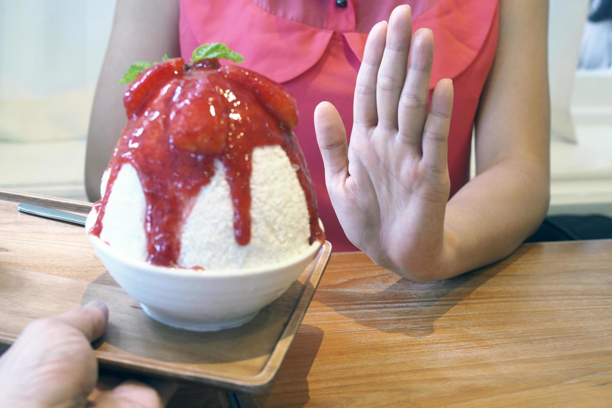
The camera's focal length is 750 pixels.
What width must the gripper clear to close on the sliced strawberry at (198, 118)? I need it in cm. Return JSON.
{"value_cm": 3.5}
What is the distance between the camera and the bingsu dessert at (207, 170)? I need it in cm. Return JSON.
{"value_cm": 46.6}
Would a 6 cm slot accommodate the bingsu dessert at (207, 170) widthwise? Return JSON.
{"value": false}
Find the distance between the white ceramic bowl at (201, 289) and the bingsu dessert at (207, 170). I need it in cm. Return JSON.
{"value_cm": 7.4}
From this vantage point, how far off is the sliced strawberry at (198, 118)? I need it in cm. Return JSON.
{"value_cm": 45.8}
